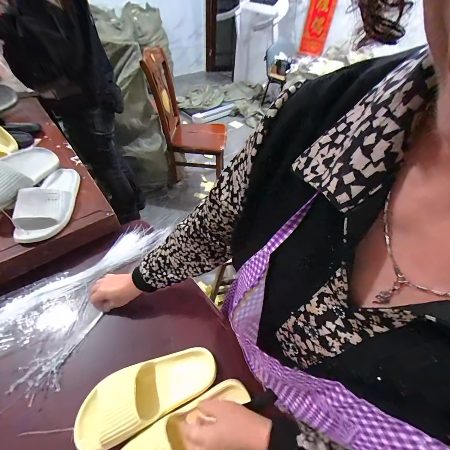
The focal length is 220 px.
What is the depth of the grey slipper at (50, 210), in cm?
59.9
